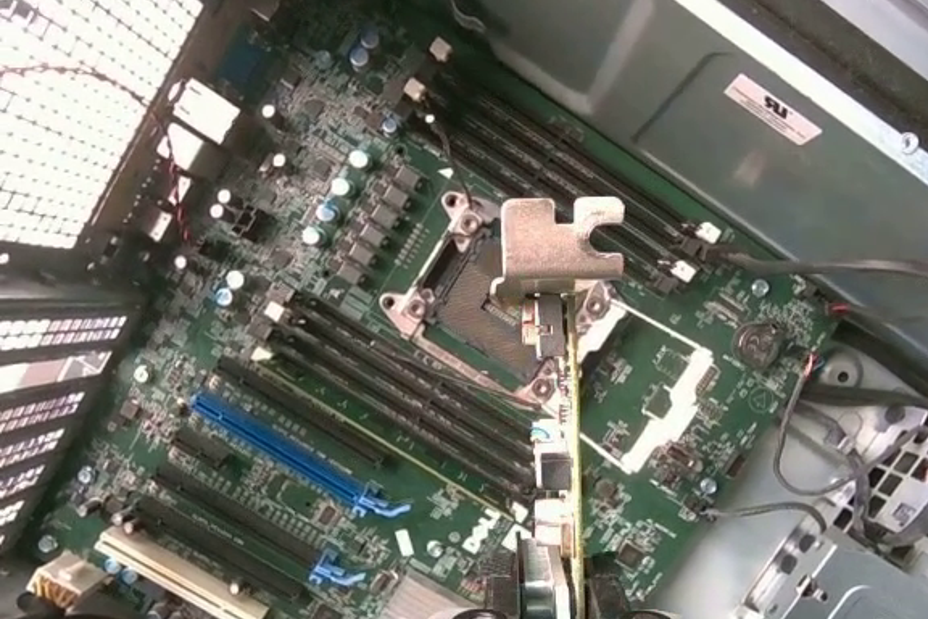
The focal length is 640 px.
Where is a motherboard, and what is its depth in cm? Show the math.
Pixel: (306, 461)
Opposite edges: (186, 248), (671, 571)
Apparent size = sqrt((671 - 186)**2 + (571 - 248)**2) = 583 px
Actual size ~ 28.4 cm
Distance from the camera = focal length * actual size / apparent size = 640 * 28.4 / 583 = 31.2 cm
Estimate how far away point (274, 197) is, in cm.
29.4
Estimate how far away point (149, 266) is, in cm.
29.1
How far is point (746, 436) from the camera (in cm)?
31.8
